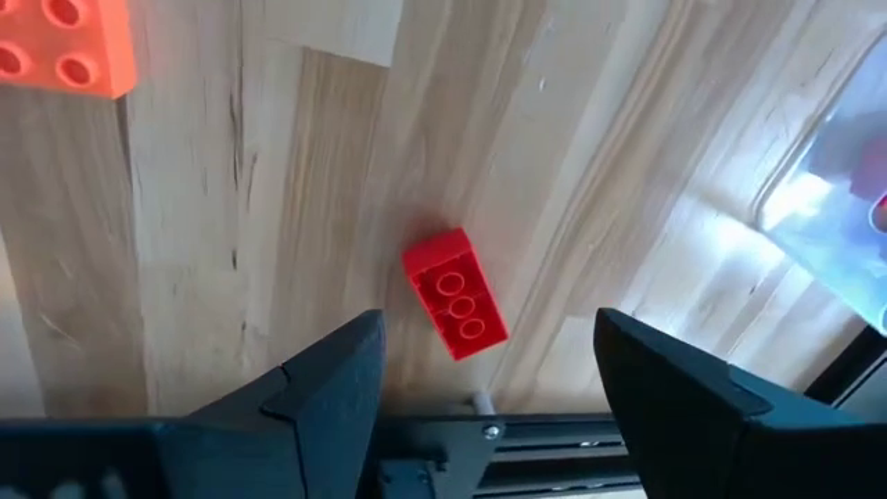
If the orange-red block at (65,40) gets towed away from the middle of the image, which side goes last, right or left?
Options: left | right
right
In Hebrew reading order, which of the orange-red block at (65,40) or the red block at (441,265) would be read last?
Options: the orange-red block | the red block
the orange-red block
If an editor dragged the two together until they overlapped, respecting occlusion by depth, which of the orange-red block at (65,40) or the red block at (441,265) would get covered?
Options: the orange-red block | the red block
the red block
